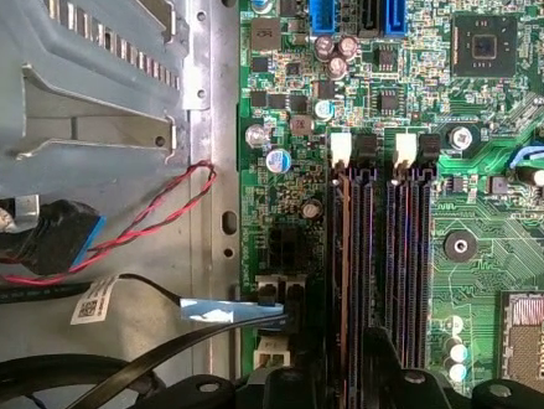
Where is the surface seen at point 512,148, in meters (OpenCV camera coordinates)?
(0.087, -0.020, 0.170)

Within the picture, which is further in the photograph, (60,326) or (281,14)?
(60,326)

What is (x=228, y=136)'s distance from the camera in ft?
0.602

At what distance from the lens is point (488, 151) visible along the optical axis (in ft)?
0.560

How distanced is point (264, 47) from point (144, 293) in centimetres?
10.2

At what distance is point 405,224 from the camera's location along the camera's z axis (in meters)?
0.169

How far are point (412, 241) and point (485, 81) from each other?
0.063 meters

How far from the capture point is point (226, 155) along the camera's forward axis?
0.184 meters

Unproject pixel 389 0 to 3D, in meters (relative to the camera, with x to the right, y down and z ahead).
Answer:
(0.040, -0.069, 0.163)

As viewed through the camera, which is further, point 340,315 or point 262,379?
point 340,315

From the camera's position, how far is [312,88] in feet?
0.563

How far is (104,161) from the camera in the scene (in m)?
0.108

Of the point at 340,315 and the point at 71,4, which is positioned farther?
the point at 340,315

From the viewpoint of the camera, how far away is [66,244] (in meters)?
0.149

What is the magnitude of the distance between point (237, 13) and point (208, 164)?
0.056 m

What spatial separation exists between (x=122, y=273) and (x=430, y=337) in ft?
0.390

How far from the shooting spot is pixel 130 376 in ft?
0.468
